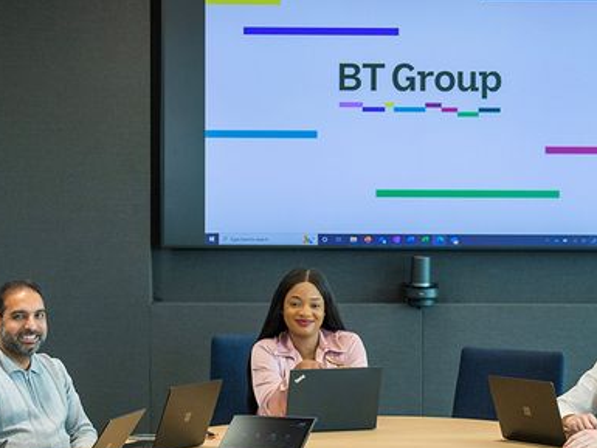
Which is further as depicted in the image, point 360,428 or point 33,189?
point 33,189

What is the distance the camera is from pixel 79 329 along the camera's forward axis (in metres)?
7.01

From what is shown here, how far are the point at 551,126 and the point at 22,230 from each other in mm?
2561

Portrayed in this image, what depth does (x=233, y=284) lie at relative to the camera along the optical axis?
7.18 metres

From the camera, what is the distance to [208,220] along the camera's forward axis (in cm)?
704

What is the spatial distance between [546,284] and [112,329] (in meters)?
2.10

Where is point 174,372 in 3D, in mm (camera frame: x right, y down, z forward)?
(-584, 709, 7001)

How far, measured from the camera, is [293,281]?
225 inches

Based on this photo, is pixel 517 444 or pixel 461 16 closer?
pixel 517 444

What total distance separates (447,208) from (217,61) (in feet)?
4.27

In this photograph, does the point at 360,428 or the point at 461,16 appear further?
the point at 461,16

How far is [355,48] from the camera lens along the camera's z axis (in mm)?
6969

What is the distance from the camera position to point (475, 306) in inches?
272

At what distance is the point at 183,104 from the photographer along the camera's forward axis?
23.1ft

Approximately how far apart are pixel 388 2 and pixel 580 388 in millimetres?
2393

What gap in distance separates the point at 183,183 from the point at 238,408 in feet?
4.53

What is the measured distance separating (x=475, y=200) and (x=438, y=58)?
0.71m

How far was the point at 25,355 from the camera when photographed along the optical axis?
17.0 feet

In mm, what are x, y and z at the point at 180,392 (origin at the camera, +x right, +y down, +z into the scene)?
(-363, 527, 4584)

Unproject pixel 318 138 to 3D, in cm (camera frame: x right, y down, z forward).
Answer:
(10, -41, 699)

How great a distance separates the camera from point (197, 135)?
7.03 m
